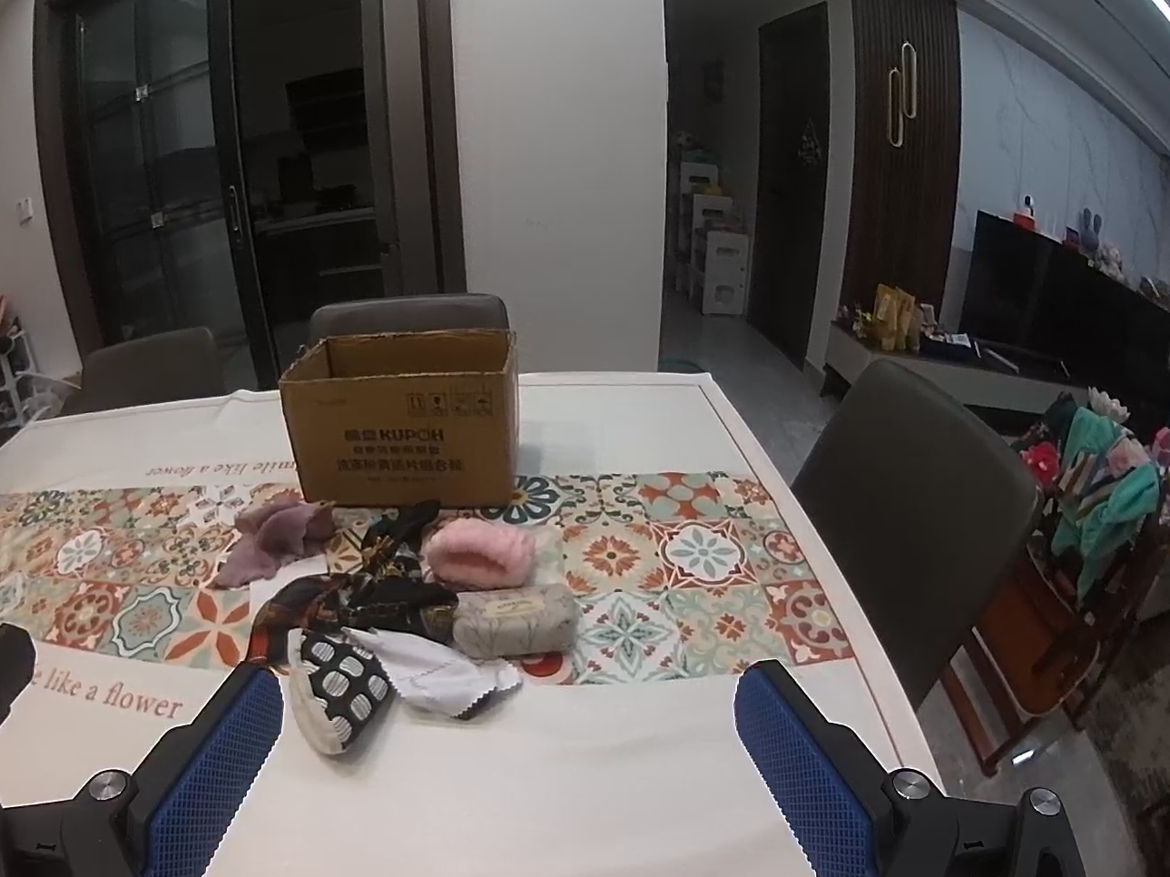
Cutting the print down the middle and keeping only the left piece, would you still have most of the cardboard box seen at (396, 416)?
yes

Which side of the frame should the arm head for if it wants to avoid the cardboard box seen at (396, 416): left or right?
right

